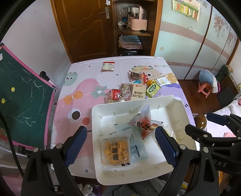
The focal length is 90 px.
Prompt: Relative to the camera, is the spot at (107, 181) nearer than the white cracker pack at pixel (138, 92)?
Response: Yep.

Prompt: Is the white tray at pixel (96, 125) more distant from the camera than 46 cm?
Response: Nope.

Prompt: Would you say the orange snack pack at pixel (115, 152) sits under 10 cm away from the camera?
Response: Nope.

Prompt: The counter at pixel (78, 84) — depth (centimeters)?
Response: 44.6 cm.

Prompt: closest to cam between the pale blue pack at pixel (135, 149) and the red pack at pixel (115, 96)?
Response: The pale blue pack.

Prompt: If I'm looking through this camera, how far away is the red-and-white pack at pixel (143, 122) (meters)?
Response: 0.268 m.

